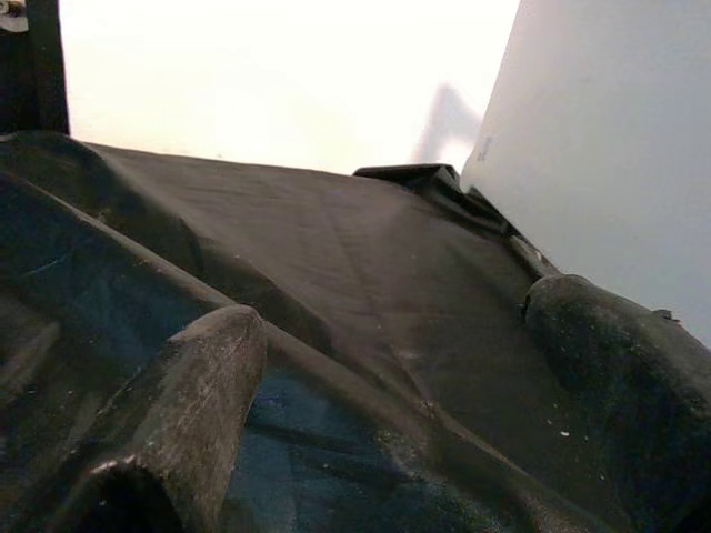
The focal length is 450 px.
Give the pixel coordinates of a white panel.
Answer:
(612, 143)

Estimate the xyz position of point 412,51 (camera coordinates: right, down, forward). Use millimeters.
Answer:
(66, -286, 599)

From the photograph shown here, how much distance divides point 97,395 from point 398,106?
1.825 feet

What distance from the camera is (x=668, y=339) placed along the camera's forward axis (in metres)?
0.07

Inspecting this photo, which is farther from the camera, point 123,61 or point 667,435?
point 123,61

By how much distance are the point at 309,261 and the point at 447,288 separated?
0.10m

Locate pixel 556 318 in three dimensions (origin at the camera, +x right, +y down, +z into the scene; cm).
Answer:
(3.9, 1.0, 9.0)

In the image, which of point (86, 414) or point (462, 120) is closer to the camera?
point (86, 414)

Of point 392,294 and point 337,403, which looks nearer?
point 337,403

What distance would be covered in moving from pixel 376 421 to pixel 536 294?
0.08 meters

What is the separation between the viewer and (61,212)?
0.827 ft

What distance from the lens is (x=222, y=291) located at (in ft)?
0.77

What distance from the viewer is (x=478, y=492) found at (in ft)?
0.48

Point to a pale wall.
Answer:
(279, 77)

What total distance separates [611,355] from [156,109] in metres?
0.60

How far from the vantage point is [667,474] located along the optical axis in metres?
0.06

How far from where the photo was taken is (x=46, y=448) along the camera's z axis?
0.435ft

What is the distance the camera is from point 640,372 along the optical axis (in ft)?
0.22

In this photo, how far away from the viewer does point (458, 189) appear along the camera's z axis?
0.54 metres
